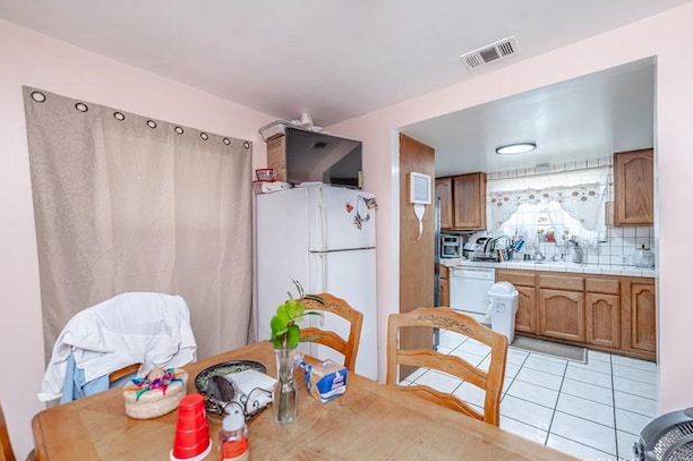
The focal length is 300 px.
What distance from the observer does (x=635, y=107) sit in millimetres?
2135

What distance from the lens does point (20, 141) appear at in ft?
4.72

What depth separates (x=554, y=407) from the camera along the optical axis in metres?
2.21

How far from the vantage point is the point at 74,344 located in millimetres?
1175

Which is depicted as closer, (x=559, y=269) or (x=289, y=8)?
(x=289, y=8)

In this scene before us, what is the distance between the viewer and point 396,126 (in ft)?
7.80

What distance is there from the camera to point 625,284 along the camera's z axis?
3000 mm

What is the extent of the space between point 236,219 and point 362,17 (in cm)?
160

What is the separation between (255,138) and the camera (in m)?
2.46

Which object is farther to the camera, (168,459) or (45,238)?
(45,238)

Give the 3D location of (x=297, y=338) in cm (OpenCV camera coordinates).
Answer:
(-14, 30, 83)

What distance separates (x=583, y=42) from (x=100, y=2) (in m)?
2.38

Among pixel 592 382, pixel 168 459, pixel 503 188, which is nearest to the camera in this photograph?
pixel 168 459

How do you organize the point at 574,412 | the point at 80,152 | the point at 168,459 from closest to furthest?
the point at 168,459 < the point at 80,152 < the point at 574,412

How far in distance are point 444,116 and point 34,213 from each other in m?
2.50

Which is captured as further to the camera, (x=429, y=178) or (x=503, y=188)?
(x=503, y=188)

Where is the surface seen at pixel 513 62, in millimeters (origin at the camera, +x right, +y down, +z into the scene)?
(1005, -1009, 1811)

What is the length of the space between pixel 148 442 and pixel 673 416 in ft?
5.58

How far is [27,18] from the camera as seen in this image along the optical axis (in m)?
1.38

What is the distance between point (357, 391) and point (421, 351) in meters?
0.30

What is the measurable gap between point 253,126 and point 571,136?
2878 millimetres

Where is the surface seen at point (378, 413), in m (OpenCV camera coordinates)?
(0.10, 0.57, 0.92)

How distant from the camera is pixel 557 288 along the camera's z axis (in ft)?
11.0
